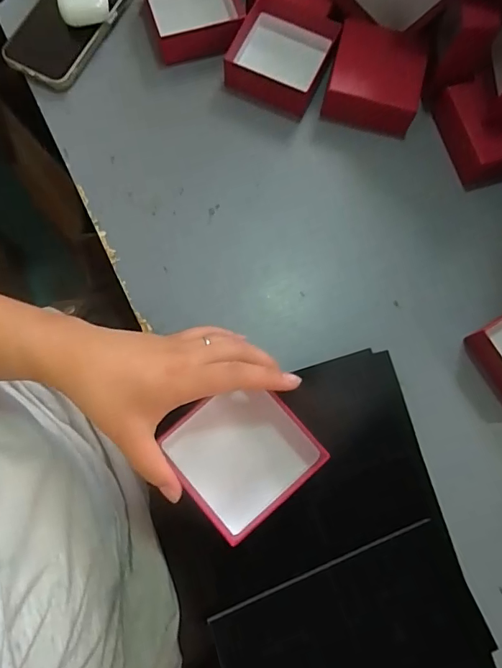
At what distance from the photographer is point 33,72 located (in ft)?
1.465

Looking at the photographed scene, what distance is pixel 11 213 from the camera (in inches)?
37.97

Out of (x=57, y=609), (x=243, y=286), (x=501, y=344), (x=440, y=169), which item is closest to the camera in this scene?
(x=57, y=609)

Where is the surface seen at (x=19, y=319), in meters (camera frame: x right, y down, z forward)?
(-0.157, -0.009, 0.303)

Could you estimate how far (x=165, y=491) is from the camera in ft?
0.969

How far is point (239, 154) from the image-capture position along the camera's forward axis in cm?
44.7

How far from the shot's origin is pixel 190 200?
1.468 ft

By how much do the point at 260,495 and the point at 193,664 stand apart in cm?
34.6

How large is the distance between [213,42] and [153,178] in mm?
154

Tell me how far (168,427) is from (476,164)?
0.364 meters

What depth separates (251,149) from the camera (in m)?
0.448

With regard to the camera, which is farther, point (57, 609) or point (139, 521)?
point (139, 521)

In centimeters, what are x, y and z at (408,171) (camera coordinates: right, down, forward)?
(15.9, -16.4, 45.4)

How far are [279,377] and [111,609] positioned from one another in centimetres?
25.3

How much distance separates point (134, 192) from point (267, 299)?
0.184m

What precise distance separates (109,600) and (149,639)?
0.086m

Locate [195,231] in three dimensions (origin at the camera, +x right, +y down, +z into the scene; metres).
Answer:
(-0.058, -0.109, 0.477)

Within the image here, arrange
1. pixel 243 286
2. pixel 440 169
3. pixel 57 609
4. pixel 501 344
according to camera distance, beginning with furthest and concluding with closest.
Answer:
pixel 243 286 > pixel 440 169 > pixel 501 344 > pixel 57 609

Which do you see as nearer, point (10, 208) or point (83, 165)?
point (83, 165)

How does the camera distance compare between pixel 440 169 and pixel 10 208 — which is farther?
pixel 10 208

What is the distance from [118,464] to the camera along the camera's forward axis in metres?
0.423

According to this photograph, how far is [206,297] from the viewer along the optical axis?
20.59 inches

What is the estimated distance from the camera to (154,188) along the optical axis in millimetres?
440
